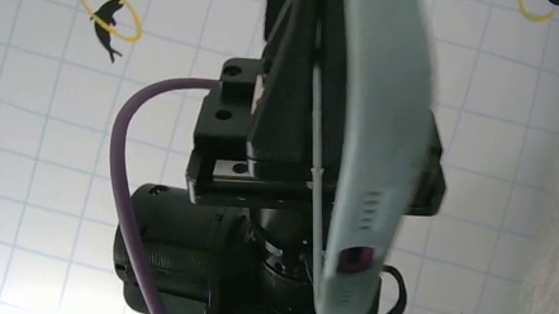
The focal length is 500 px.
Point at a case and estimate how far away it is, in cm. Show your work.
Location: (372, 89)
Endpoints: (346, 88), (433, 93)
Size in pixels = sqrt((433 - 346)^2 + (93 - 88)^2) = 87 px
Physical size ≈ 1.1 cm
Distance = focal length * physical size / size in pixels = 500 * 1.1 / 87 = 6.3 cm
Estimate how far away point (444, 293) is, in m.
0.71
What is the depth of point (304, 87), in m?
0.17
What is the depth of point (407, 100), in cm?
6.1
